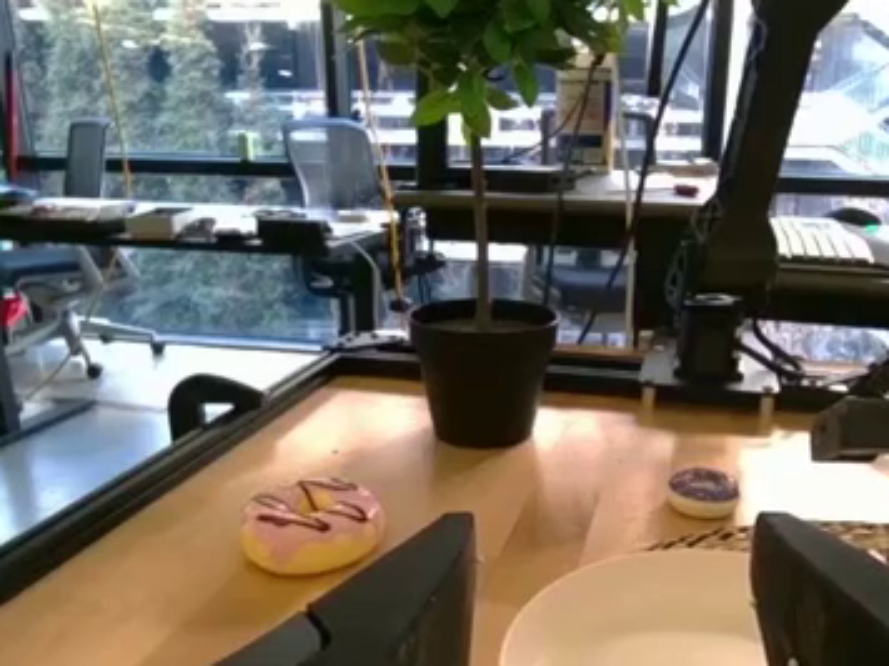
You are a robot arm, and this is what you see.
Sideways move to line up with the donut seen at (309,522), please.

Left 14.0 centimeters

how far ahead of the gripper tips is the donut seen at (309,522) along its axis

29.1 centimeters

